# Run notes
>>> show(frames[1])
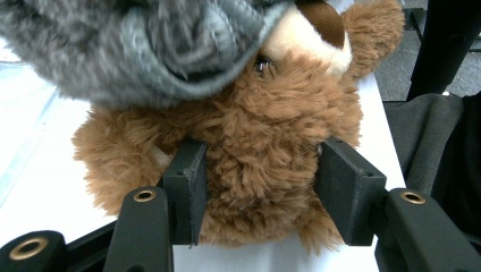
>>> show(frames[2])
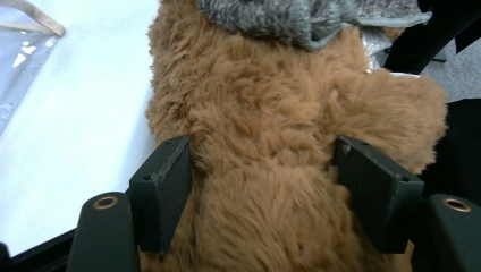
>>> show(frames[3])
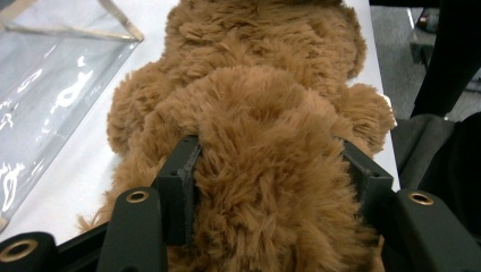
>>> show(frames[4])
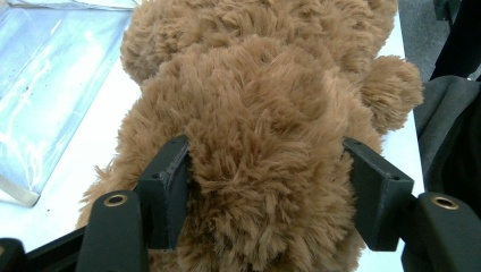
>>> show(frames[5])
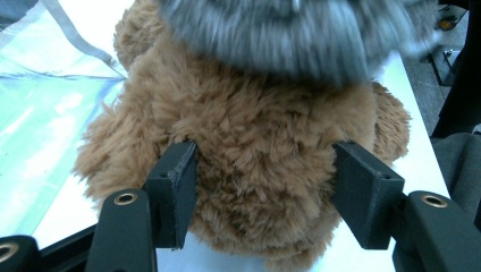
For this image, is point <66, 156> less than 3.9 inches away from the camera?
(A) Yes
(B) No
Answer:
(B)
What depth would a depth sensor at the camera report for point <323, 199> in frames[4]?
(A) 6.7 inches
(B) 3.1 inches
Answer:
(B)
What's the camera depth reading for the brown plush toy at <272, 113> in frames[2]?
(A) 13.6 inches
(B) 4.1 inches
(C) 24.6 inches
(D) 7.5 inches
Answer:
(B)
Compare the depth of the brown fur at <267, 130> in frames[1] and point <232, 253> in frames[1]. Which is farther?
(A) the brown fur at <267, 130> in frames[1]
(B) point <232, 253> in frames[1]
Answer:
(B)
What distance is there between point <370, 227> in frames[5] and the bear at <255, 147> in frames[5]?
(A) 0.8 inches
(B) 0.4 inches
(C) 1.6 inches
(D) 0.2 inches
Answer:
(C)
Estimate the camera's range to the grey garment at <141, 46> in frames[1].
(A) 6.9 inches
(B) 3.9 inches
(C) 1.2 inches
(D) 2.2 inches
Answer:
(D)
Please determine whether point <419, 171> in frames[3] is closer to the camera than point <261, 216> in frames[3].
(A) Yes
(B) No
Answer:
(B)
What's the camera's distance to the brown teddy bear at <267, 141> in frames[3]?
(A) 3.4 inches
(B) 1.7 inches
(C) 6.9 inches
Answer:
(A)
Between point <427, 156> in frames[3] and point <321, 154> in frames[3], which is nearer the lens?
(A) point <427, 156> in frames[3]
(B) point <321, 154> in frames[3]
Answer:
(B)
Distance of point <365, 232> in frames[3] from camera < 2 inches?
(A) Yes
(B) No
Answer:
(B)
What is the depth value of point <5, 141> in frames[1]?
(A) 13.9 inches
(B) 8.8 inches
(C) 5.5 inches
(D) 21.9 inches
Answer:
(B)
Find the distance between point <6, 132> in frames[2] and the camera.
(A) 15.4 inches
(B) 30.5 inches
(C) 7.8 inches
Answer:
(C)
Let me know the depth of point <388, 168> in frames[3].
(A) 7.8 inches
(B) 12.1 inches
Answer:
(A)
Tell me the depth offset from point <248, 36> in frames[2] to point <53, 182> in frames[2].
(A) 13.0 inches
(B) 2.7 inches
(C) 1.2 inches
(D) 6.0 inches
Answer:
(B)
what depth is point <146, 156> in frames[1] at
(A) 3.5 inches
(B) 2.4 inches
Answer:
(A)
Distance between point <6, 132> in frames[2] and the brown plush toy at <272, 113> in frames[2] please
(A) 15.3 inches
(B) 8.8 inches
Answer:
(B)
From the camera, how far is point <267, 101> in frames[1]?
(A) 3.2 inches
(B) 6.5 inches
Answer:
(A)
